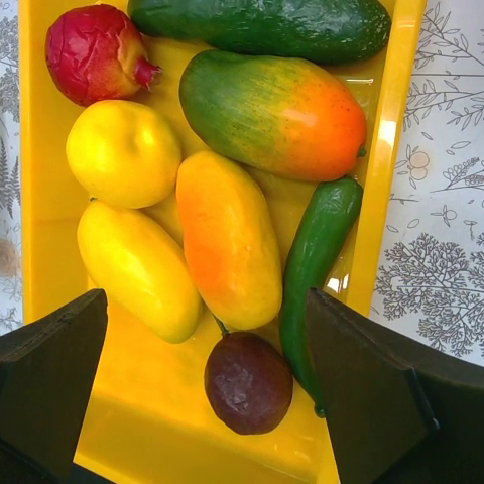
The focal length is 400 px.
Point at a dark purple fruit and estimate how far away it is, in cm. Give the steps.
Location: (247, 375)
Edges: (205, 383), (292, 383)
Size in the image = 292 − 205 = 87 px
Real size ≈ 5.6 cm
Distance = focal length × real size ÷ size in the image = 400 × 5.6 ÷ 87 = 25.7 cm
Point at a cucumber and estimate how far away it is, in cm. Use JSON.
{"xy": [328, 32], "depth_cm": 20.7}
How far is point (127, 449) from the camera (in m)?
0.314
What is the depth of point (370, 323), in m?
0.106
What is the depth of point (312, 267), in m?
0.236
